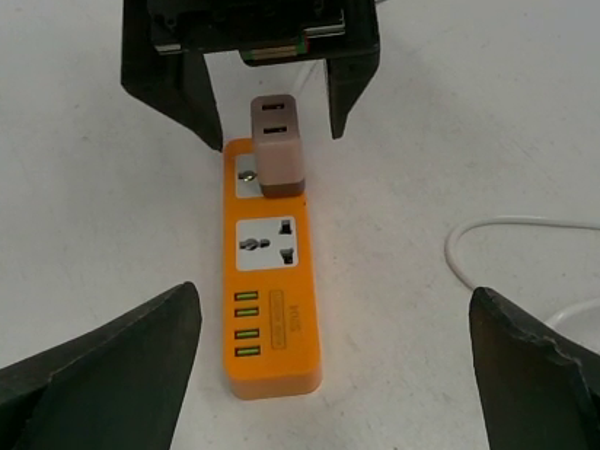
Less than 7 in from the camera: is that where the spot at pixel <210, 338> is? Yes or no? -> no
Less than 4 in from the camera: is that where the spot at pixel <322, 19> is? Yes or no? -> no
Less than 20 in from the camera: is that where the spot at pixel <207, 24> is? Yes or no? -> yes
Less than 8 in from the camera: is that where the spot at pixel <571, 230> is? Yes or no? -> no
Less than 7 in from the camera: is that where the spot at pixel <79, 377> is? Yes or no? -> yes
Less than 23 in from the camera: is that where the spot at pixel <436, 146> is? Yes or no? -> yes
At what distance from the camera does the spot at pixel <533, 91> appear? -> approximately 16.7 in
